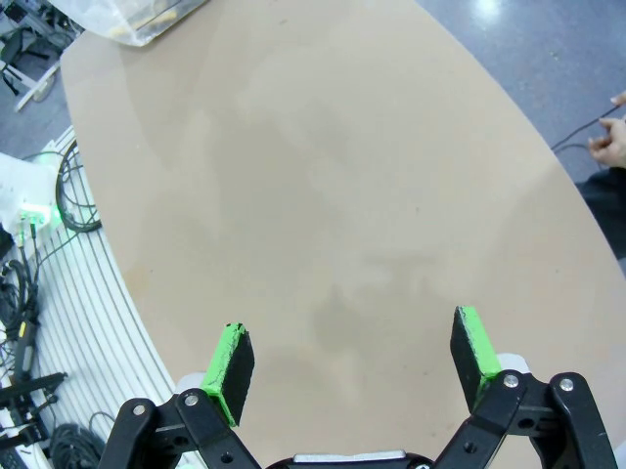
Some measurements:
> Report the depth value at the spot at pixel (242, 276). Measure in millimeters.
433mm.
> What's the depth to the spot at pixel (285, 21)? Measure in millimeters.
517mm.
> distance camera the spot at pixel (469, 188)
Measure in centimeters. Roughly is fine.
43cm.
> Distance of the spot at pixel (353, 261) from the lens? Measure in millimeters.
423mm.
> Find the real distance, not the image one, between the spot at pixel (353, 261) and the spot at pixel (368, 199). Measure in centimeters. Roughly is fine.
8cm.
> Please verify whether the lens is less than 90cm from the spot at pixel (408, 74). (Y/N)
Y.
